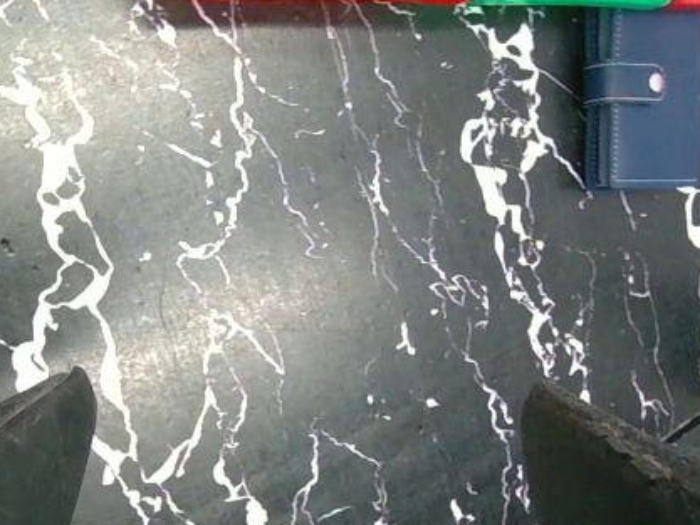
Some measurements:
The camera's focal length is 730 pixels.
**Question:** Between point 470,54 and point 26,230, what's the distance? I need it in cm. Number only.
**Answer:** 21

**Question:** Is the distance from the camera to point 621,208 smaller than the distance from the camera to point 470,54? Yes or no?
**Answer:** no

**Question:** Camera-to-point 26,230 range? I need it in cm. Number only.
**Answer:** 24

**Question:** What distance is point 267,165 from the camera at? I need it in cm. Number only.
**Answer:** 29

